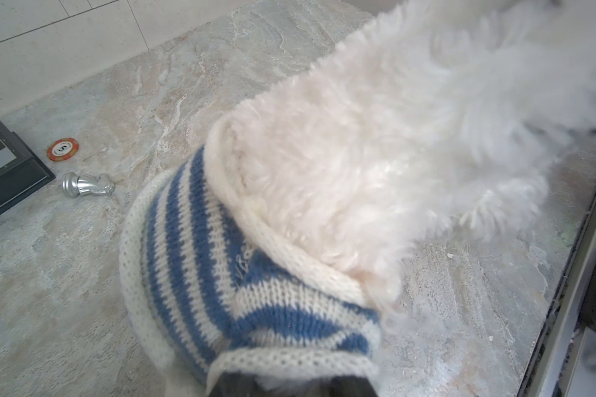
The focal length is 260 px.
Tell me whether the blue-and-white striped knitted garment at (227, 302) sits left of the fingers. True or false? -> true
